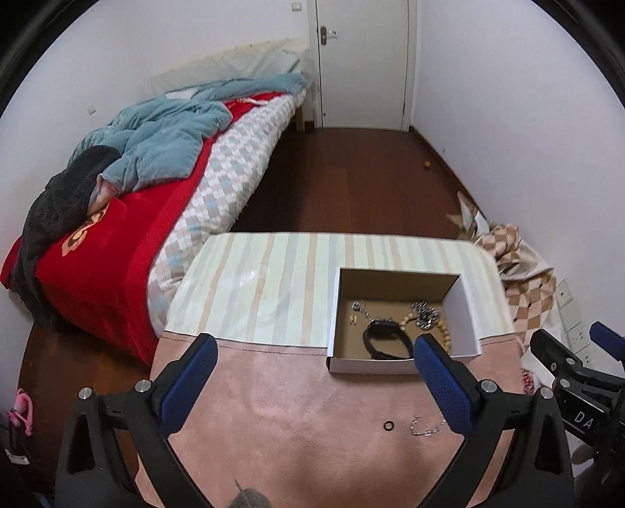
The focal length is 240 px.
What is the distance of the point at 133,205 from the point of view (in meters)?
0.475

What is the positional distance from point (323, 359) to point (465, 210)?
0.851m

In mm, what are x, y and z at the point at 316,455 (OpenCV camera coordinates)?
(3, 223, 218)

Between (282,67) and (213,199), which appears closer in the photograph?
(213,199)

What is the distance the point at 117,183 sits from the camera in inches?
20.40

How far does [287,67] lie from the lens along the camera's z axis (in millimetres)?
1451

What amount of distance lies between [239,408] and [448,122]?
184.4 centimetres

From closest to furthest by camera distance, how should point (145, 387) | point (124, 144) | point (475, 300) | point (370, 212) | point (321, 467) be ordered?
point (145, 387) → point (321, 467) → point (475, 300) → point (124, 144) → point (370, 212)

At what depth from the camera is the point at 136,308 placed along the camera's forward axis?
0.342 m

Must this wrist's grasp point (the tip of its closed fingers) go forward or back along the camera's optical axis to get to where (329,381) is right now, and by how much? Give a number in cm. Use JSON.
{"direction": "forward", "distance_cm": 14.8}

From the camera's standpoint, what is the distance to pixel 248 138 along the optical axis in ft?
2.453

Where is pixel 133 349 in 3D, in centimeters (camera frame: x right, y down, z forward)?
(-44.4, 20.7, 43.6)

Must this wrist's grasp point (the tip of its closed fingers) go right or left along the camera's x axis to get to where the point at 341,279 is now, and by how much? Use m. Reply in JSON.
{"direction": "right", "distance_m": 0.038}

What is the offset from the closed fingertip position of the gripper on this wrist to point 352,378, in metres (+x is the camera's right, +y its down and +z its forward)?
(0.049, 0.109, 0.149)

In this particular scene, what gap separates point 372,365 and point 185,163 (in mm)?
640

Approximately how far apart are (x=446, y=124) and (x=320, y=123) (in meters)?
1.203

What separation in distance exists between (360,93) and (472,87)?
117.4cm

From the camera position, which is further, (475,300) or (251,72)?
(251,72)

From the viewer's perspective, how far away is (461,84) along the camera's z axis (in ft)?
3.074

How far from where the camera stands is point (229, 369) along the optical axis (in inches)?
11.44

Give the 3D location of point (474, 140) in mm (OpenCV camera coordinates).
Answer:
(913, -708, 1000)

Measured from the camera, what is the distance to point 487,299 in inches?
13.01

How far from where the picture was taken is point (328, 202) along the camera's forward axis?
124.5 cm

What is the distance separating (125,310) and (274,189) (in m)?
1.135

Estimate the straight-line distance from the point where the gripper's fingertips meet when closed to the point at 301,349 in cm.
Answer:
19.6

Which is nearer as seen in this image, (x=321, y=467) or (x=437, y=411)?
(x=321, y=467)

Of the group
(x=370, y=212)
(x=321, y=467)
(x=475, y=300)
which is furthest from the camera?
(x=370, y=212)
